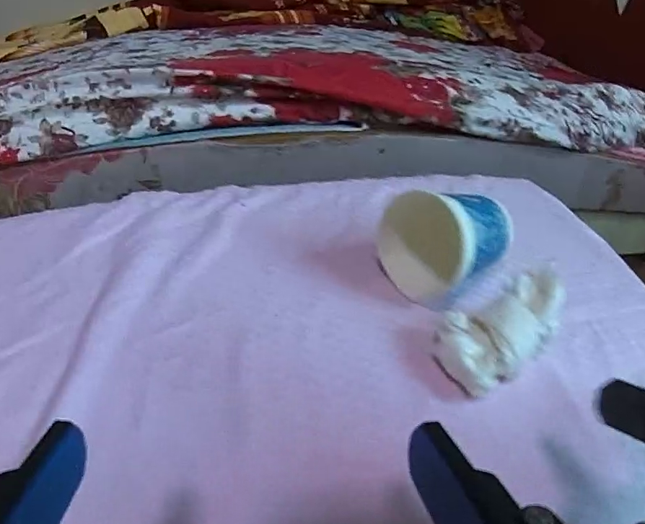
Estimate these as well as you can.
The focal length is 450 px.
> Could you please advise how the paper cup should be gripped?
Gently, to avoid crushing it
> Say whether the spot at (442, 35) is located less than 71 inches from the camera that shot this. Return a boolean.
True
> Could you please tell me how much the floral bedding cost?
Can't tell from the photo
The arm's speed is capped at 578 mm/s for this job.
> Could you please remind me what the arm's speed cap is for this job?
The arm's speed is capped at 578 mm/s.
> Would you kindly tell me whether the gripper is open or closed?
Open
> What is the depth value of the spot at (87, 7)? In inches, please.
54.3 inches
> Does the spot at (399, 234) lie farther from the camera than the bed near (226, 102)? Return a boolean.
False
